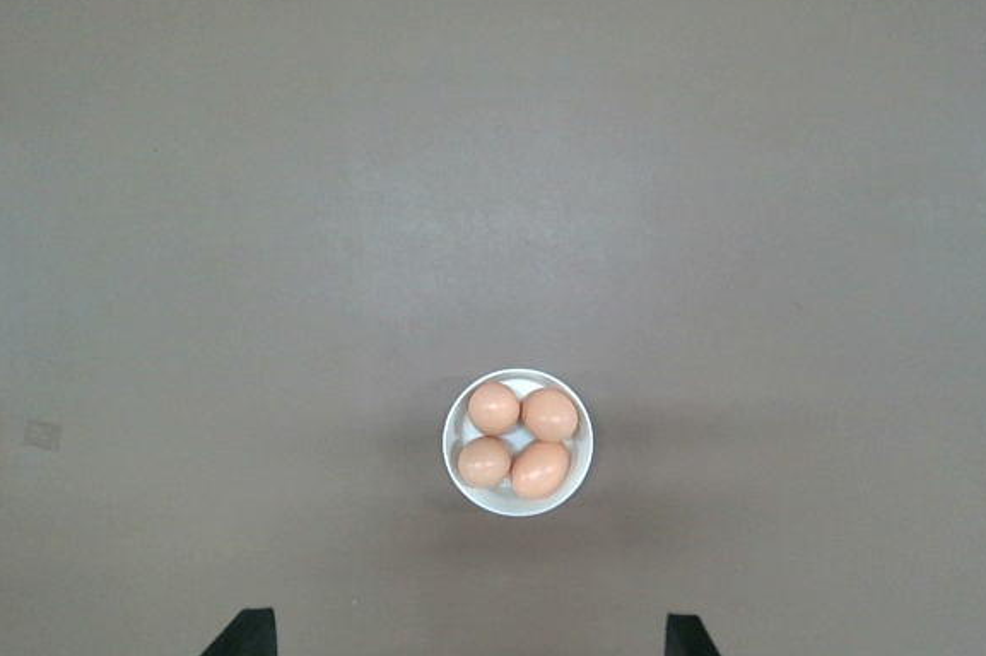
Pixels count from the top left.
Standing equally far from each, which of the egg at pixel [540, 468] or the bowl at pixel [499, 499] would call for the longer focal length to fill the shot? the egg
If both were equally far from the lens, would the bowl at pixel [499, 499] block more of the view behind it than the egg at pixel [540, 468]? yes
